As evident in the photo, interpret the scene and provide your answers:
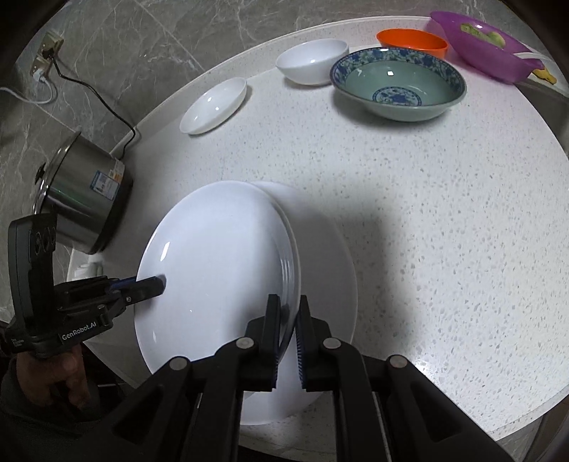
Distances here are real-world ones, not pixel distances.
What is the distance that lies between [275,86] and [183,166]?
0.210m

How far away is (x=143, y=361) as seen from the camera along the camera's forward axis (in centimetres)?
23.6

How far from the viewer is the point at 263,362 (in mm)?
72

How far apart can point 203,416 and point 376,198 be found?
191 mm

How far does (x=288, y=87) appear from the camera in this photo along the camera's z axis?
0.931ft

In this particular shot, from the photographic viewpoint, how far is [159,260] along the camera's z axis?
18.8 centimetres

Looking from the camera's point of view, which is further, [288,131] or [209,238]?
[288,131]

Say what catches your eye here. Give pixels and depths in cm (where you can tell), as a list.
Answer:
- blue-patterned green bowl [398, 89]: 19.2 cm
- small white dish [213, 105]: 36.5 cm
- large white plate [213, 267]: 18.9 cm
- white bowl [313, 60]
- steel pot [85, 198]
- speckled white counter [444, 231]: 14.4 cm

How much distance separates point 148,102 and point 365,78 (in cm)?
50.9

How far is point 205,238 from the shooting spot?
0.188m

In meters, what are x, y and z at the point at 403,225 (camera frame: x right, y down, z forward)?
(0.098, -0.017, 0.161)

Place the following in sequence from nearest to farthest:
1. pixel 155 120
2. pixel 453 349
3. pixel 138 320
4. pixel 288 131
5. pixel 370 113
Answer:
1. pixel 453 349
2. pixel 138 320
3. pixel 370 113
4. pixel 288 131
5. pixel 155 120

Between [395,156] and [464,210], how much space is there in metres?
0.085

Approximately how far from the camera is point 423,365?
122 millimetres

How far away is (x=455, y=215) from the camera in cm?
14.3

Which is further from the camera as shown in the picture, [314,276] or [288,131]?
[288,131]

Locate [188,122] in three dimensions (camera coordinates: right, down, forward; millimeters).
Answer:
(-194, -250, 357)

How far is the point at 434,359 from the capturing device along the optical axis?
0.119 meters
